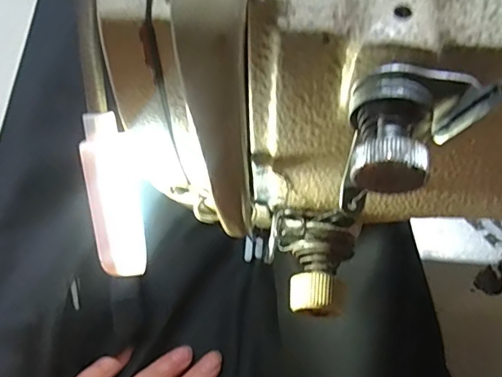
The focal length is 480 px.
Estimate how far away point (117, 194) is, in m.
0.15
